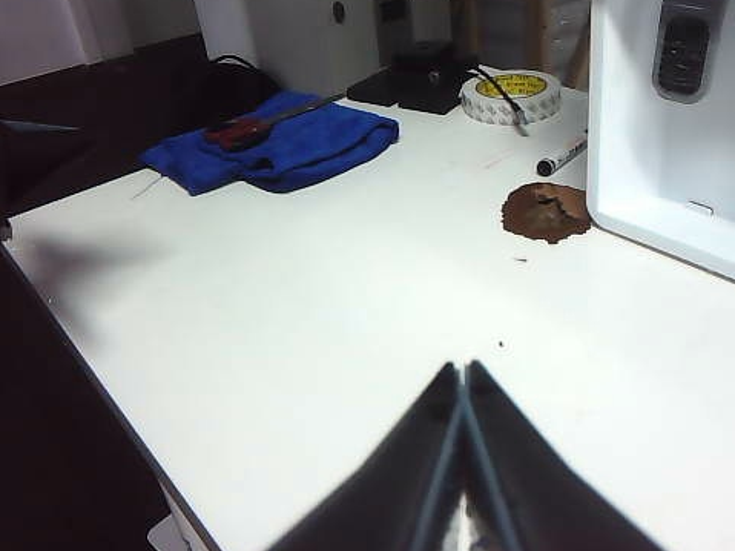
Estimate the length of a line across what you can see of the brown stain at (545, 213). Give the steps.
Physical size ~ 7.3 cm
Edges: (502, 213), (586, 213)
Size in pixels = 586 - 502 = 84 px
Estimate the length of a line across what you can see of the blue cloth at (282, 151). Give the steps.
Physical size ~ 24.5 cm
Edges: (166, 175), (398, 129)
Size in pixels = sqrt((398 - 166)**2 + (175 - 129)**2) = 237 px
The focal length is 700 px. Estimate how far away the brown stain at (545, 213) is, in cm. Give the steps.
Depth = focal length * physical size / size in pixels = 700 * 7.3 / 84 = 60.8 cm
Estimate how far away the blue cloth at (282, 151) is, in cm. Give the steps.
Depth = focal length * physical size / size in pixels = 700 * 24.5 / 237 = 72.4 cm
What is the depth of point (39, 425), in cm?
144.7
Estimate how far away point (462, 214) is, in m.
0.616
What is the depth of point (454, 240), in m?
0.579
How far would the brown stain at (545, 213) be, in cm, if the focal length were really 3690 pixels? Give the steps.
Depth = focal length * physical size / size in pixels = 3690 * 7.3 / 84 = 320.7 cm
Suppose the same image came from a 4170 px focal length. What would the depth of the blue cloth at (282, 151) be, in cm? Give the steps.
Depth = focal length * physical size / size in pixels = 4170 * 24.5 / 237 = 431.1 cm
